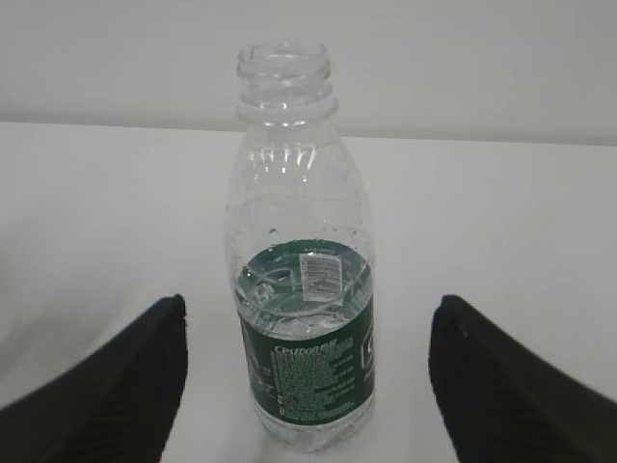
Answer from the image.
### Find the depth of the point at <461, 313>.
10.4 cm

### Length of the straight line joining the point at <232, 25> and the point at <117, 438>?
44.0 cm

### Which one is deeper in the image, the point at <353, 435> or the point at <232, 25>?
the point at <232, 25>

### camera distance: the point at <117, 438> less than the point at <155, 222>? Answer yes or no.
yes

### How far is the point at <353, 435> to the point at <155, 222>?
23.5 cm

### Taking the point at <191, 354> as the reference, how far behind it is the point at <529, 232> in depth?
7.0 cm

